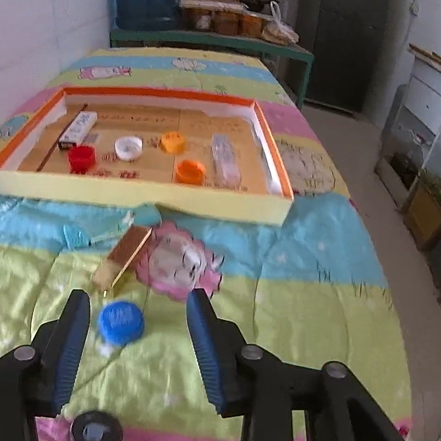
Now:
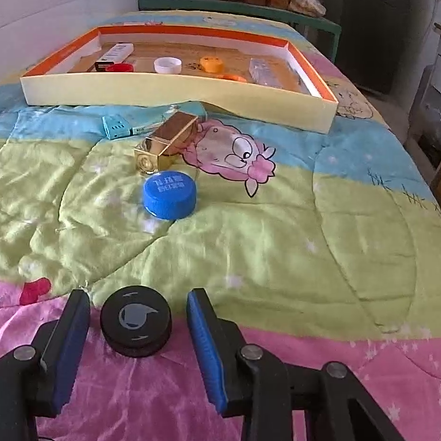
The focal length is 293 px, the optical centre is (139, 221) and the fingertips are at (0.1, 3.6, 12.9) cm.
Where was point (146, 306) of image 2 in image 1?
[102, 425]
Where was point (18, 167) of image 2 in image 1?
out of view
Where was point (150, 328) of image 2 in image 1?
out of view
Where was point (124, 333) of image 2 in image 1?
out of view
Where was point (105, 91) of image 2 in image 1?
[66, 192]
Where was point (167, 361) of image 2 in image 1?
out of view
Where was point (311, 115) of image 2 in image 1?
[265, 211]
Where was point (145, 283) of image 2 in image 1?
[102, 402]
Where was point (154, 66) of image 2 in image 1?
[115, 149]
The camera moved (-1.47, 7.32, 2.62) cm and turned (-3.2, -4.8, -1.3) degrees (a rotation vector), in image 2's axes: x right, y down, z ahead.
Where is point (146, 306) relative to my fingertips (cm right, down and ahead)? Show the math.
Match in image 1: (102, 425)
Lens distortion: too large to triangulate
Estimated depth: about 11.7 cm
Right of the camera = (x - centre x) * depth / focal length = (146 - 139) * 11.7 / 293 = 0.3 cm
Down from the camera = (y - centre y) * depth / focal length = (306 - 221) * 11.7 / 293 = 3.4 cm
From the fingertips = (right, down, depth) - fingertips = (0.3, 3.4, 11.7) - (0.1, 3.6, 12.9) = (0.2, -0.2, -1.2) cm
Between the fingers? yes
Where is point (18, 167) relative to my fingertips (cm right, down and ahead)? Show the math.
Match in image 1: out of view, so can't triangulate
Estimated depth: about 20.6 cm
Right of the camera: about -9.2 cm
Down from the camera: about -4.1 cm
From the fingertips = (right, down, depth) - fingertips = (-9.2, -4.1, 20.6) - (0.1, 3.6, 12.9) = (-9.3, -7.7, 7.7) cm
Between the fingers? no
